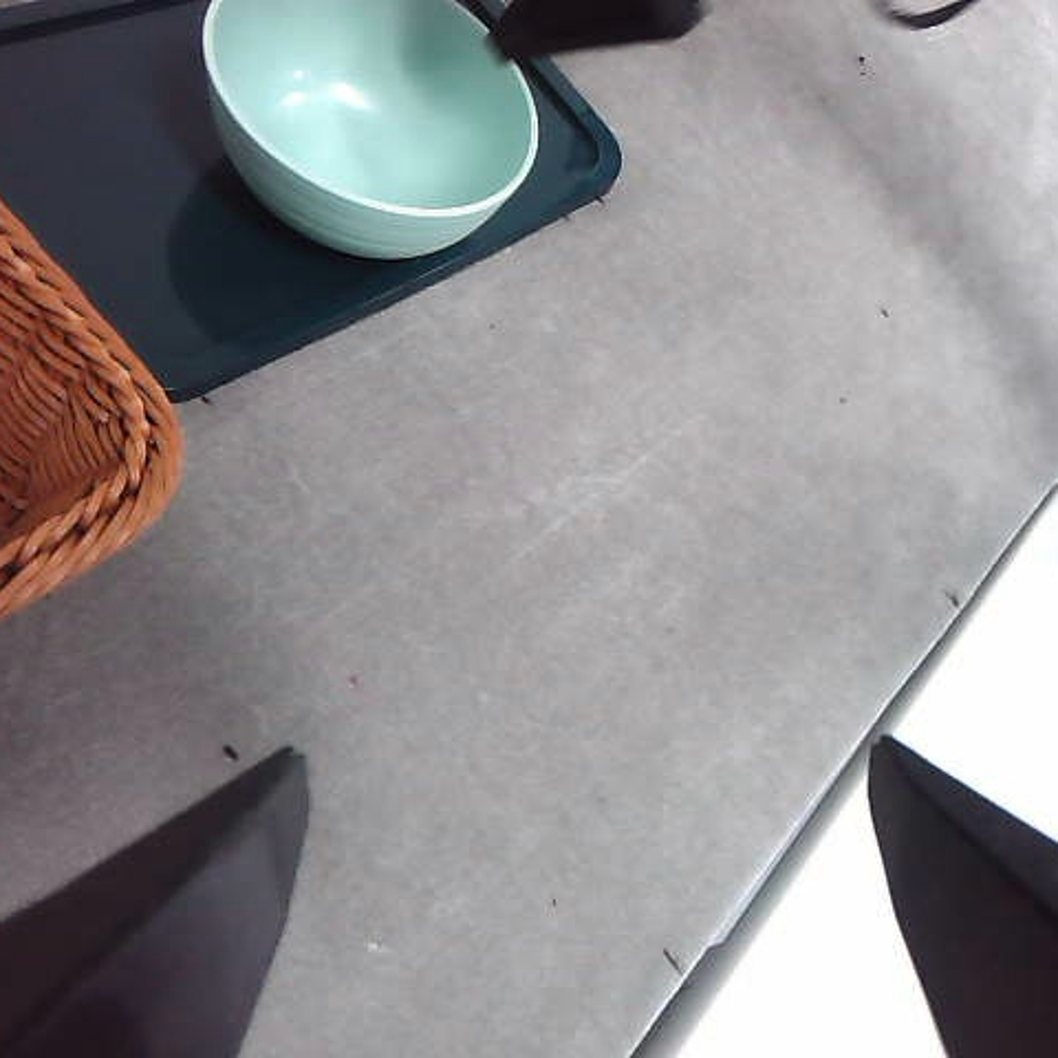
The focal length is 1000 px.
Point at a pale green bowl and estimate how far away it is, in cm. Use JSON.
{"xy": [371, 120], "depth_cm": 42.2}
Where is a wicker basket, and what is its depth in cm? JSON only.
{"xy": [25, 435], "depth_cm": 29.3}
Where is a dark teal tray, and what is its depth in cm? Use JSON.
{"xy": [73, 100], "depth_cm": 37.0}
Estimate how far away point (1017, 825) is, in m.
0.098
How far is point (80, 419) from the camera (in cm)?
27.8
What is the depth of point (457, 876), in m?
0.318
